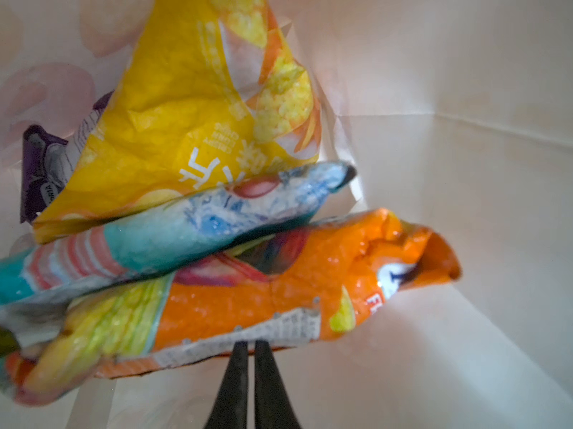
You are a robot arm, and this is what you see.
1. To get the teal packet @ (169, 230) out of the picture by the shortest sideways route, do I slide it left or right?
left
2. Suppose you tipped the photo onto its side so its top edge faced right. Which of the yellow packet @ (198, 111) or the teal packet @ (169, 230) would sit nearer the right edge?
the yellow packet
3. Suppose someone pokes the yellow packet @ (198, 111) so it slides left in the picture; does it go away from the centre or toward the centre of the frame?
away from the centre
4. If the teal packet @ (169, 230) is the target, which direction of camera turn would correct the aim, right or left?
left
